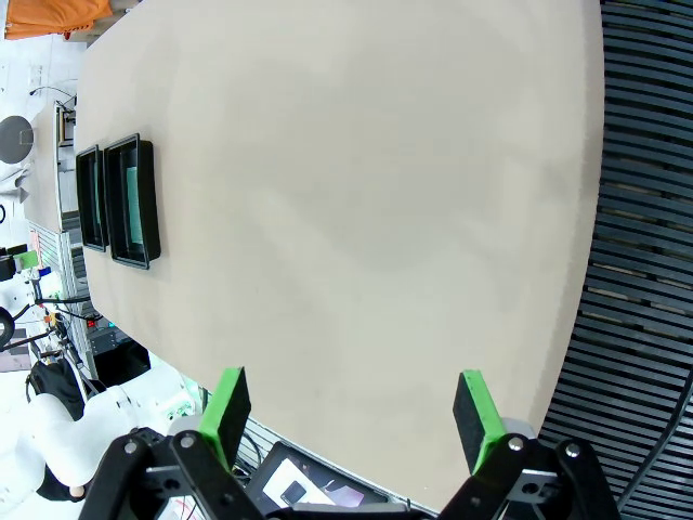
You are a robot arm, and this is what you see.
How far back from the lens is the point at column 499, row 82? 22.0 cm
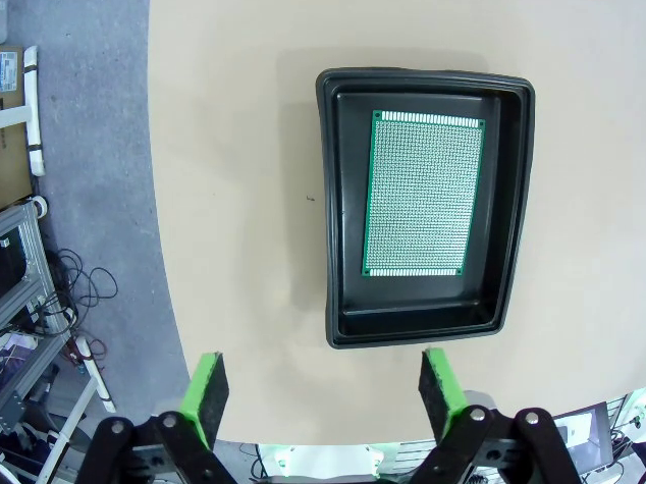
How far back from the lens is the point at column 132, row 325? 134.2 cm
